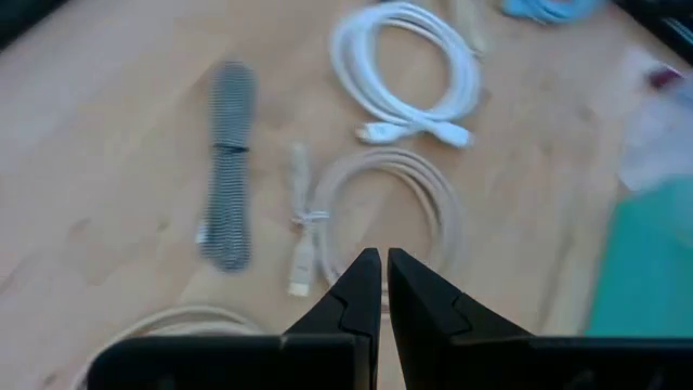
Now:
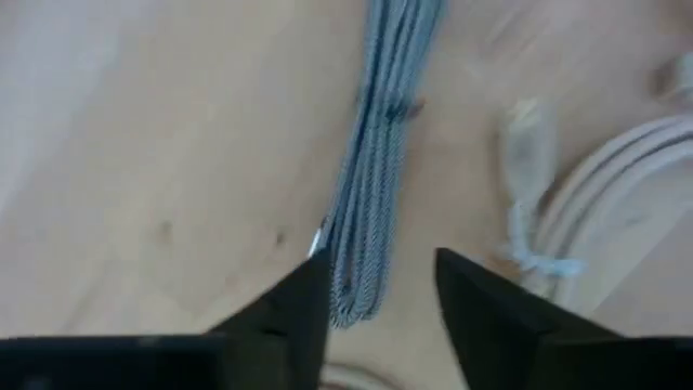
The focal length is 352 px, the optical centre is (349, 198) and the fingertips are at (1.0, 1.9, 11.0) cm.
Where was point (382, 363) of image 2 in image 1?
[234, 300]
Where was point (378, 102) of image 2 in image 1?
[226, 146]
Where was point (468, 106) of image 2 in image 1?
[269, 149]
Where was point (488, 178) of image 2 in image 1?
[281, 181]
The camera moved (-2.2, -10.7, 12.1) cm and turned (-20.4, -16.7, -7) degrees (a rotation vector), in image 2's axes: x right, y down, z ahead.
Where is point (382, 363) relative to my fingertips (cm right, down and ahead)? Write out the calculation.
Match in image 1: (234, 300)
Lens distortion: small
Corrected for the turn = (234, 300) rotated by (20.4, 16.7, 7) degrees = (340, 162)
Parallax in y = 162 - 363 = -201 px
Pixels from centre = 162 - 198 = -36 px
Depth = (focal length · move down - pixels from centre · move ahead) / parallax = (352 · (-10.7) - (-36) · 12.1) / (-201) = (-3766.4 - (-435.6)) / (-201) = -3330.8 / (-201) = 16.6 cm
Right of the camera = (x - centre x) · depth / focal length = (382 - 349) · 16.6 / 352 = 1.6 cm
Down from the camera = (y - centre y) · depth / focal length = (363 - 198) · 16.6 / 352 = 7.8 cm
Offset = (right, down, depth) - fingertips = (1.6, 7.8, 16.6) - (1.0, 1.9, 11.0) = (0.6, 5.9, 5.6) cm
Between the fingers? no
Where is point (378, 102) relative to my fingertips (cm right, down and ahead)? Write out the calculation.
Match in image 1: (226, 146)
Lens distortion: small
Corrected for the turn = (226, 146) rotated by (20.4, 16.7, 7) degrees = (341, 1)
Parallax in y = 1 - 102 = -101 px
Pixels from centre = 1 - 198 = -197 px
Depth = (focal length · move down - pixels from centre · move ahead) / parallax = (352 · (-10.7) - (-197) · 12.1) / (-101) = (-3766.4 - (-2383.7)) / (-101) = -1382.7 / (-101) = 13.7 cm
Right of the camera = (x - centre x) · depth / focal length = (378 - 349) · 13.7 / 352 = 1.1 cm
Down from the camera = (y - centre y) · depth / focal length = (102 - 198) · 13.7 / 352 = -3.7 cm
Offset = (right, down, depth) - fingertips = (1.1, -3.7, 13.7) - (1.0, 1.9, 11.0) = (0.1, -5.6, 2.7) cm
Between the fingers? no
